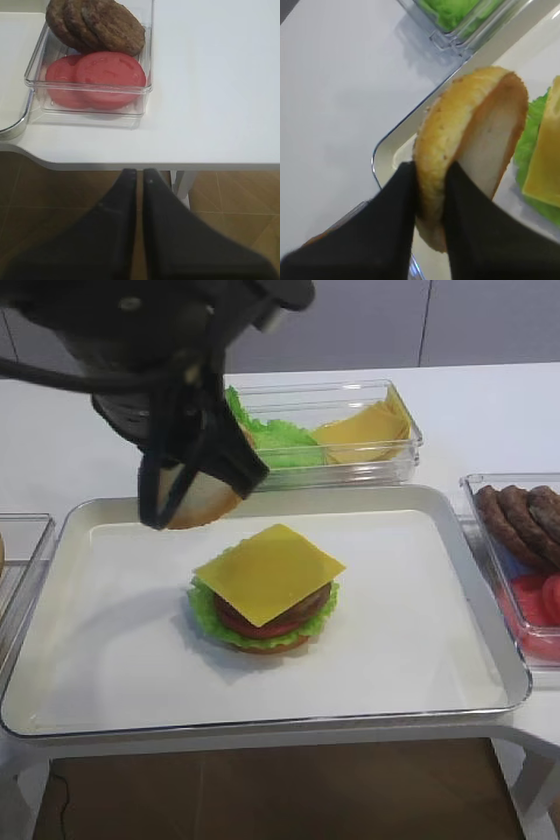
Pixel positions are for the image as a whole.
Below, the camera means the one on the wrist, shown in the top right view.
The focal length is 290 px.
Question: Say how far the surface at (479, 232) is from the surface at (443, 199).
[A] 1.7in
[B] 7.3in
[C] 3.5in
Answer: [A]

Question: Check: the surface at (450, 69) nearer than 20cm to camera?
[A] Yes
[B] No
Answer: [B]

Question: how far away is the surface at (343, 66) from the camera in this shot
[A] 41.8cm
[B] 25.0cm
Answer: [A]

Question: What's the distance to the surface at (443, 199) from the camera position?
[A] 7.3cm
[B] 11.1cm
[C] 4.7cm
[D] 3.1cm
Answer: [B]

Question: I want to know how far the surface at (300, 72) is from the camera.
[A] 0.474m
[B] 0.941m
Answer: [A]

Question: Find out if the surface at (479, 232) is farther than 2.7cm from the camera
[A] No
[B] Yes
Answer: [B]

